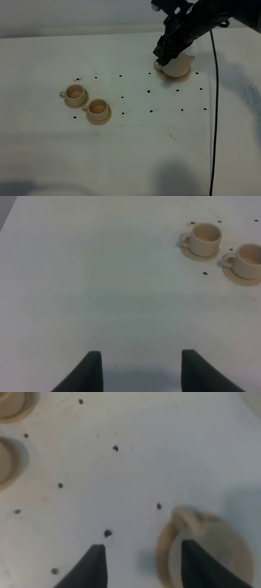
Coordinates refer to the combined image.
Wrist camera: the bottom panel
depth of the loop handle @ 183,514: 0.303 m
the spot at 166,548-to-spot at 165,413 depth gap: 0.047 m
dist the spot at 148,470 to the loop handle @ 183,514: 0.073 m
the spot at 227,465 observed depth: 0.332 m
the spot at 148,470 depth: 0.324 m
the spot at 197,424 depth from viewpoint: 0.344 m
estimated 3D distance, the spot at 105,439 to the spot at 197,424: 0.128 m
